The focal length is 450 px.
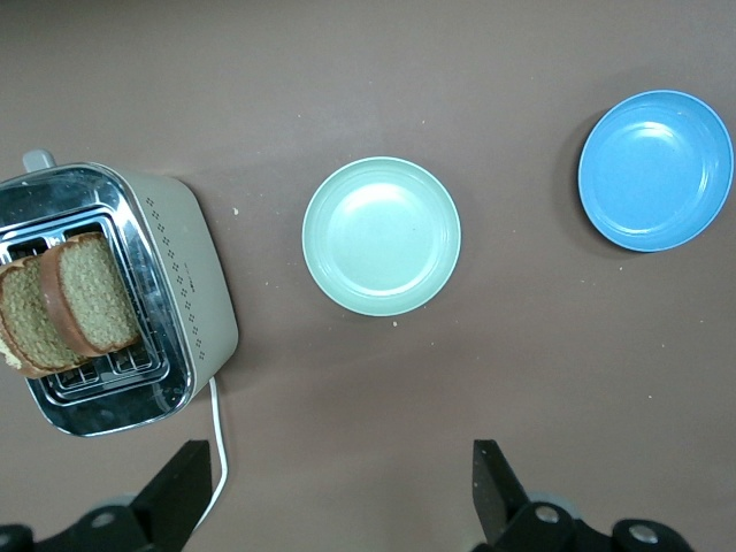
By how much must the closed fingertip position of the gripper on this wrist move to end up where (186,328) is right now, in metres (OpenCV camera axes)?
(-0.168, -0.017, 0.263)

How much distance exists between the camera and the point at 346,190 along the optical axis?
561 millimetres

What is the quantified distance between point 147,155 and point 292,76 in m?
0.208

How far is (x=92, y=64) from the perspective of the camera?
21.27 inches

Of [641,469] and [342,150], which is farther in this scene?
[641,469]

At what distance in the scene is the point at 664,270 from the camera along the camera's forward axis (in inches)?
23.46

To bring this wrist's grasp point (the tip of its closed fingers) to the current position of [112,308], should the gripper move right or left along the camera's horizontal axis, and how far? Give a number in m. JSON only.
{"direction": "left", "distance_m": 0.226}

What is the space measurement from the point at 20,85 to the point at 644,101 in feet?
2.529

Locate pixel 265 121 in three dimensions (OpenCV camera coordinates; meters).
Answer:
(-0.134, -0.200, 0.556)

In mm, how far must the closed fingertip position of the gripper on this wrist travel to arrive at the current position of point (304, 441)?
491

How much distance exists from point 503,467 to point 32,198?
44.0 cm

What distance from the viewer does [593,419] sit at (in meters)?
0.627

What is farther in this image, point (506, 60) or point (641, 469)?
point (641, 469)

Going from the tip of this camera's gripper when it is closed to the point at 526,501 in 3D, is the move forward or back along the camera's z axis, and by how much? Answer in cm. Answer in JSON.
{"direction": "back", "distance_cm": 4.9}

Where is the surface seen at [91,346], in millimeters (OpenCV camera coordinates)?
(-236, 55, 372)

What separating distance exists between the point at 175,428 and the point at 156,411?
217 mm

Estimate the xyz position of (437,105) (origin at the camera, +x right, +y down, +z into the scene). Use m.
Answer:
(0.083, -0.221, 0.559)

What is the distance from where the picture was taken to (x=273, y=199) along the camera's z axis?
22.47 inches

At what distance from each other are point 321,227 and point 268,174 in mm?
96

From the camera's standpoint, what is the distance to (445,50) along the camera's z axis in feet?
1.803

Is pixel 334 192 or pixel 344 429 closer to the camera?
pixel 334 192

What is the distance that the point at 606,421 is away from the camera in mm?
628

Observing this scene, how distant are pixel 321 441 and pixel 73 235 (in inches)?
15.73

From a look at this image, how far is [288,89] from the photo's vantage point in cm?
55.1

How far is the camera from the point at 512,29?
548mm
